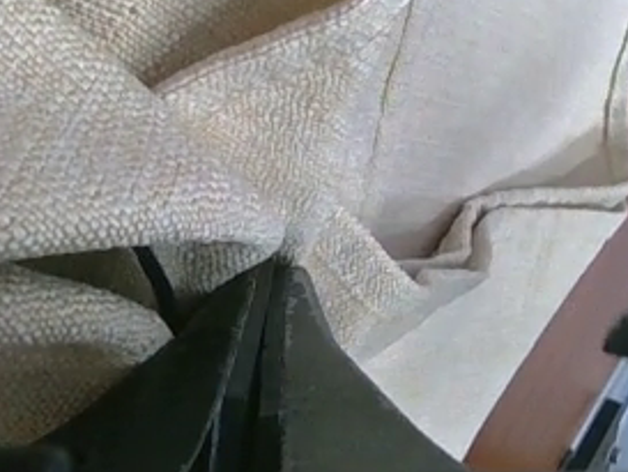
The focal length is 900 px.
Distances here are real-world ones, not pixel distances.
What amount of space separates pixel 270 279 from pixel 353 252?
1.65 inches

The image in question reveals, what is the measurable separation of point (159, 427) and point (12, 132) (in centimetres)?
3.1

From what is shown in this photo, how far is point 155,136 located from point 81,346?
24mm

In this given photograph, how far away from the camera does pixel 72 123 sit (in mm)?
90

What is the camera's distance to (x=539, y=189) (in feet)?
0.901

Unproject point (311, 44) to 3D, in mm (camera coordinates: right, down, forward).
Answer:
(0, -27, 125)

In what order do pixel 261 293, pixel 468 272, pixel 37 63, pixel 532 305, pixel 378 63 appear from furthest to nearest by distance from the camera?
pixel 532 305 > pixel 468 272 > pixel 378 63 > pixel 261 293 > pixel 37 63

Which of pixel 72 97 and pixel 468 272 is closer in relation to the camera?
pixel 72 97

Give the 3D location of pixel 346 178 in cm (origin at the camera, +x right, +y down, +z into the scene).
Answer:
(0.6, -1.1, 17.2)

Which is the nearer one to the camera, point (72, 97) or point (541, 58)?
point (72, 97)

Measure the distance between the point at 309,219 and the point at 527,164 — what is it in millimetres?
131

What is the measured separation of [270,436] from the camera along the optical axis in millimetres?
82

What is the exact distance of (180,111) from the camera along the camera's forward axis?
0.116m

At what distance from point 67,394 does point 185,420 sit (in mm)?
23

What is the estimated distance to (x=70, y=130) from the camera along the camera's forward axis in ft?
0.295

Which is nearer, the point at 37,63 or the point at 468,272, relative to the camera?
the point at 37,63

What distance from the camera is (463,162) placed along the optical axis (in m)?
0.226

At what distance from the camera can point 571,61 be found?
0.268m

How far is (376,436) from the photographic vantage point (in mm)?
82

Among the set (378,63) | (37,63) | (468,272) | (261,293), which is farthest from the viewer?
(468,272)

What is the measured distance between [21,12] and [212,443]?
0.147 feet

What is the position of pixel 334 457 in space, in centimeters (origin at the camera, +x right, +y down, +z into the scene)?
(0.2, 1.8, 7.7)

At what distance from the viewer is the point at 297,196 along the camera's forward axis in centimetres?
14.9
